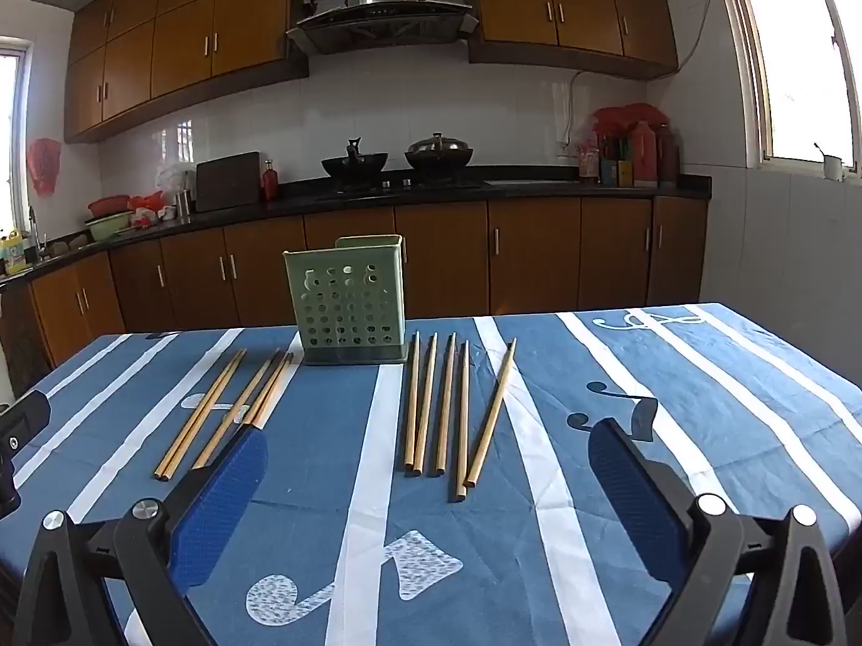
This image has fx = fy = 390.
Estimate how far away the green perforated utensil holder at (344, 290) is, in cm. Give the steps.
True span: about 12.8 cm
Edge pixels: (293, 303), (402, 298)
Span in the image = sqrt((402 - 293)^2 + (303 - 298)^2) = 109 px
Depth = focal length * true span / span in the image = 390 * 12.8 / 109 = 45.8 cm
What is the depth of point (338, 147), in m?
1.917
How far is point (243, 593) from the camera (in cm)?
17.1
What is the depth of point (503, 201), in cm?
150.9
